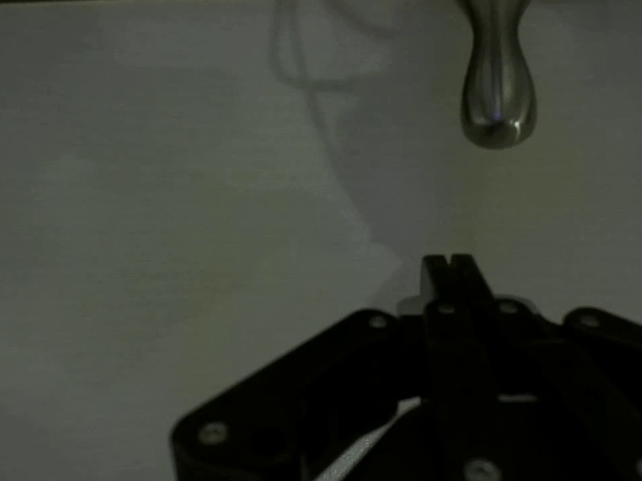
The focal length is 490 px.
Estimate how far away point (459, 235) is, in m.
0.313
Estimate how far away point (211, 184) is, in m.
0.330
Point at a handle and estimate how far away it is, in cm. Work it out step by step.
Position in the image: (497, 97)
Opposite edges: (466, 74), (529, 73)
Size in pixels = √((529 - 466)² + (74 - 73)²) = 63 px
Real size ≈ 2.4 cm
Distance = focal length · real size / size in pixels = 490 · 2.4 / 63 = 18.7 cm
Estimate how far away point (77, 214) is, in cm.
33.6
